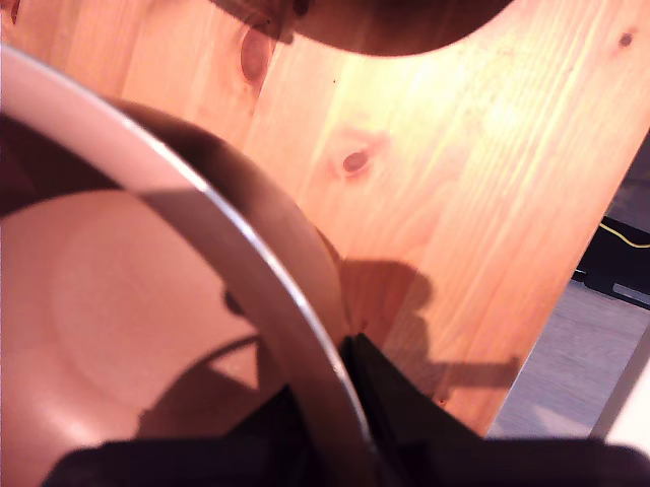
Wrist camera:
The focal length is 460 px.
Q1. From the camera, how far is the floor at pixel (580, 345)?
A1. 95.7 centimetres, roughly.

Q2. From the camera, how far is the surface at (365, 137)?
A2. 30.1 centimetres, roughly.

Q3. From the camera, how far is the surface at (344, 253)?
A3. 31.6 centimetres, roughly.

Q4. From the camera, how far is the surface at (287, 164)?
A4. 31.3 centimetres, roughly.

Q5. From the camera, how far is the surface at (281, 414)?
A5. 8.8 centimetres, roughly.

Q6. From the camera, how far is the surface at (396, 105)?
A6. 29.4 centimetres, roughly.

